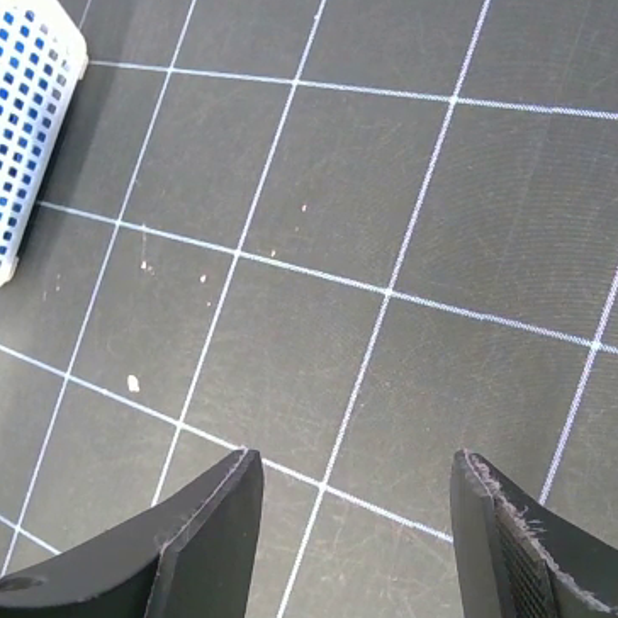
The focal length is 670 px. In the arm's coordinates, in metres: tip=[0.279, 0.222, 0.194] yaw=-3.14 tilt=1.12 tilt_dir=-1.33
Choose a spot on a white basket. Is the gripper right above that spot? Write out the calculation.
White basket: pixel (14, 65)
Going straight down, the gripper lands at: (527, 494)
Error right in the image: about -0.294 m
Error up in the image: about 0.265 m
Image right, in the arm's axes = (cos(yaw), sin(yaw)) = (cos(-3.14), sin(-3.14)) = (-1.000, -0.002)
Image up, in the arm's axes = (-sin(yaw), cos(yaw)) = (0.002, -1.000)
Move = error right * image right + error up * image up = -0.294 * (-1.000, -0.002) + 0.265 * (0.002, -1.000) = (0.295, -0.264) m
Target = tip + move = (0.279, 0.222) + (0.295, -0.264) = (0.574, -0.042) m
Length of the move = sqrt(0.295^2 + (-0.264)^2) = 0.396 m
Lined up (within 0.02 m)? 0.396 >= 0.02, so no
